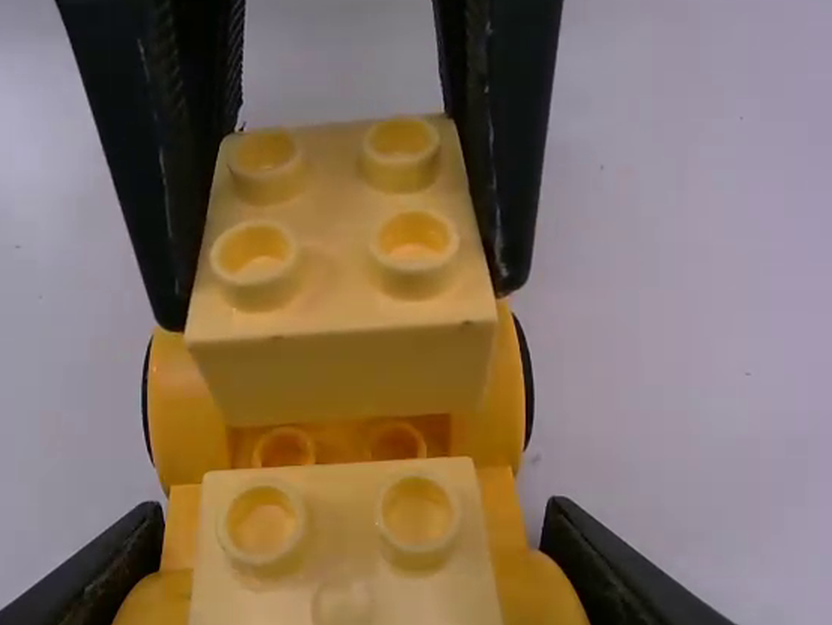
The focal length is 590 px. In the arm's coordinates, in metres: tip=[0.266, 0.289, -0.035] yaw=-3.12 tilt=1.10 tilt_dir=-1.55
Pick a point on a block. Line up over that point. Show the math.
Block: at (343, 299)
Where the gripper would land: (357, 536)
Error right in the image ~ -0.002 m
Error up in the image ~ 0.010 m
Image right, in the arm's axes = (cos(yaw), sin(yaw)) = (cos(-3.12), sin(-3.12)) = (-1.000, -0.022)
Image up, in the arm's axes = (-sin(yaw), cos(yaw)) = (0.022, -1.000)
Move = error right * image right + error up * image up = -0.002 * (-1.000, -0.022) + 0.010 * (0.022, -1.000) = (0.002, -0.010) m
New position = tip + move = (0.266, 0.289) + (0.002, -0.010) = (0.268, 0.279) m
Length of the move = sqrt(0.002**2 + (-0.010)**2) = 0.010 m
Lined up to begin with (within 0.02 m)? 0.010 < 0.02, so yes
